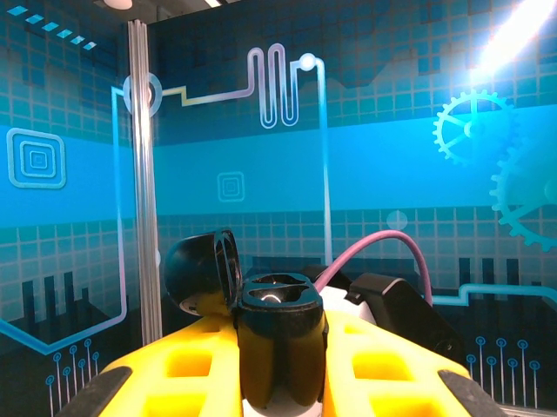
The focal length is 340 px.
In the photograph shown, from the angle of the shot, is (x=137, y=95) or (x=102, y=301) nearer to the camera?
(x=102, y=301)

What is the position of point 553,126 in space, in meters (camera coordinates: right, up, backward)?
(0.524, 0.155, -0.638)

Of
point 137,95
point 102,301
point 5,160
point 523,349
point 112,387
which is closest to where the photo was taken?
point 112,387

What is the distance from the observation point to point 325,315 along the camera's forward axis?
8.5 centimetres

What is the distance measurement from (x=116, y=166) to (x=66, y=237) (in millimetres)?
220

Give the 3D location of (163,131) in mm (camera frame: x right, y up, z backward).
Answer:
(-313, 208, -917)

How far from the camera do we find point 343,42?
752mm

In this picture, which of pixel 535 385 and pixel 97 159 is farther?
pixel 97 159

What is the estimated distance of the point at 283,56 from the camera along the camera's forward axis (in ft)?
2.618

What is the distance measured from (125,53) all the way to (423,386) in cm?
103.6

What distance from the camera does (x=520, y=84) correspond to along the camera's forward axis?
2.137 ft

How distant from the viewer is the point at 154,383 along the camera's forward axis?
0.061 m

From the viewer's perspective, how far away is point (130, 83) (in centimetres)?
90.2

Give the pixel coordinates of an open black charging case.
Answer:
(280, 334)

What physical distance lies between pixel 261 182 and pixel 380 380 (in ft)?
2.556

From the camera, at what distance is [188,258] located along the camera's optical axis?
0.079 m

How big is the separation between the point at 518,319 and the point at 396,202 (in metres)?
0.327

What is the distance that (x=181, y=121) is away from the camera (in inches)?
35.35
